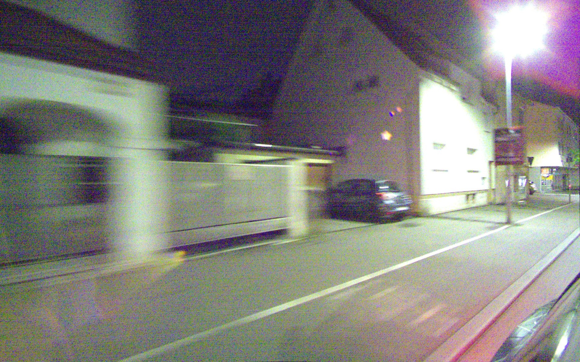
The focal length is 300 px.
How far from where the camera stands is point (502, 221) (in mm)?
9800

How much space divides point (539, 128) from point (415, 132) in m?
33.2

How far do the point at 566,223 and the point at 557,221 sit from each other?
610 mm

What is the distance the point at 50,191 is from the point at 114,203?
2.73 ft

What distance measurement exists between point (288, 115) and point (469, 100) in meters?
9.50

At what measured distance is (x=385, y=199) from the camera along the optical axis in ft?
32.8

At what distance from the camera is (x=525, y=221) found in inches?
392

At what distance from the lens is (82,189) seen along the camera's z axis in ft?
14.8

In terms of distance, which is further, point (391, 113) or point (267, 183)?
point (391, 113)

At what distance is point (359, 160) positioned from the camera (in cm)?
1388

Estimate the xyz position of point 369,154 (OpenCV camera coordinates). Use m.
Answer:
(3.73, -1.00, 13.49)

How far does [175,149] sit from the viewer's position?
42.3 ft

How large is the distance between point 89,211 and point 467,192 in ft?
50.7

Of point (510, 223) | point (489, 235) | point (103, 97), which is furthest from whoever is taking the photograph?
point (510, 223)

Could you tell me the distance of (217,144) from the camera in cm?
1060

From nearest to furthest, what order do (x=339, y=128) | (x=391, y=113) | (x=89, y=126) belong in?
1. (x=89, y=126)
2. (x=391, y=113)
3. (x=339, y=128)

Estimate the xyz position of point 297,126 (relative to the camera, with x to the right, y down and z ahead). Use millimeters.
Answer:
(643, -2799, 17111)

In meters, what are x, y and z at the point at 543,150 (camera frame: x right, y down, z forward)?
(29.36, -2.99, 34.18)

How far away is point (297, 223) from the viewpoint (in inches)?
292

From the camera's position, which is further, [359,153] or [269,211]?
[359,153]

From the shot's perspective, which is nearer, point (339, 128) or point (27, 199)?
point (27, 199)

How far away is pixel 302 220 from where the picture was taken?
7.57 m

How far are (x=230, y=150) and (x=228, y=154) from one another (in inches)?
7.6
